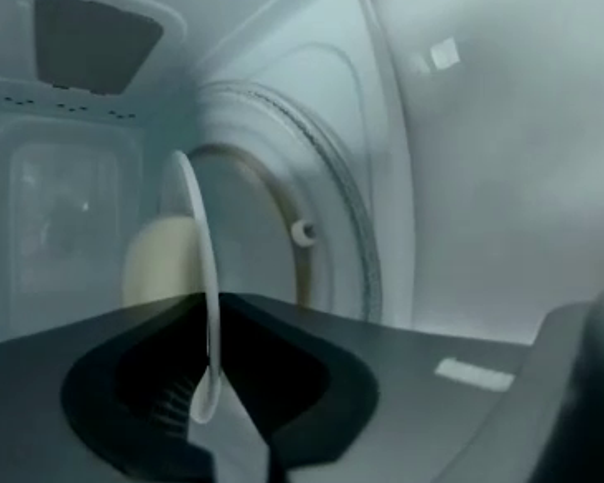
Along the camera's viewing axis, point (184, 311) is 8.7 centimeters out.
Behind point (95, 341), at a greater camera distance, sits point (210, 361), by 5.0 centimeters.
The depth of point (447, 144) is 11.7 centimeters.
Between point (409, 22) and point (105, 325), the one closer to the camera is point (105, 325).
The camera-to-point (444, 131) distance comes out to 11.6 centimeters.
